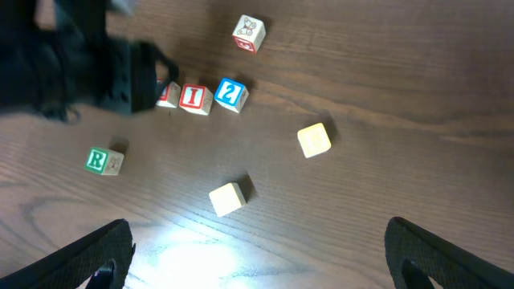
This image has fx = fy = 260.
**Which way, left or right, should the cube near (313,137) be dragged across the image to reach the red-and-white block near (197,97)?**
Left.

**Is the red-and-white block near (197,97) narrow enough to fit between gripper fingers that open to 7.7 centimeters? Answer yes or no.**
Yes.

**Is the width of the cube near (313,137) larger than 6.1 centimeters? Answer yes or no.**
No.

